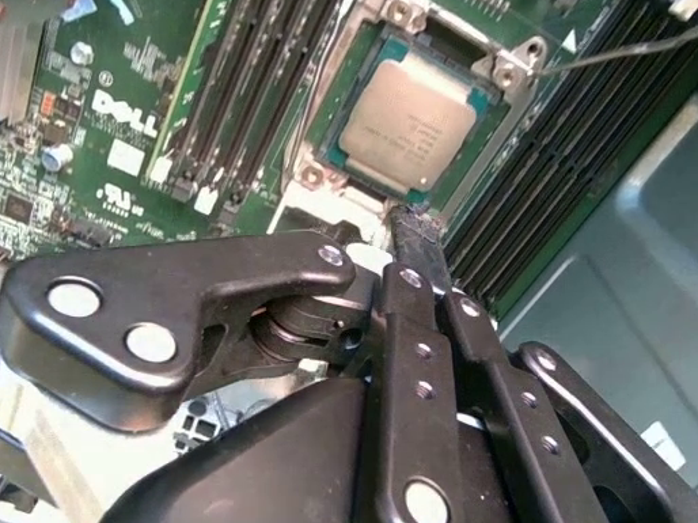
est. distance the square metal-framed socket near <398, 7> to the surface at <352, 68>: 1 inch
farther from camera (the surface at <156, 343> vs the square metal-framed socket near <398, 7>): the square metal-framed socket near <398, 7>
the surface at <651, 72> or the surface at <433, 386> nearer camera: the surface at <433, 386>
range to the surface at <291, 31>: 8 inches
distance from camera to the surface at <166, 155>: 8 inches
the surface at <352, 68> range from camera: 8 inches
